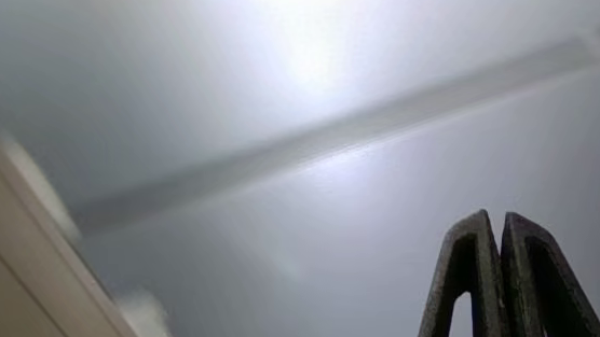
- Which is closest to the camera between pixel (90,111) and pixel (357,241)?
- pixel (90,111)
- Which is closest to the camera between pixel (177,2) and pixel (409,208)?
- pixel (177,2)
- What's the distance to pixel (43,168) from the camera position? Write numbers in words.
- sixty-six centimetres
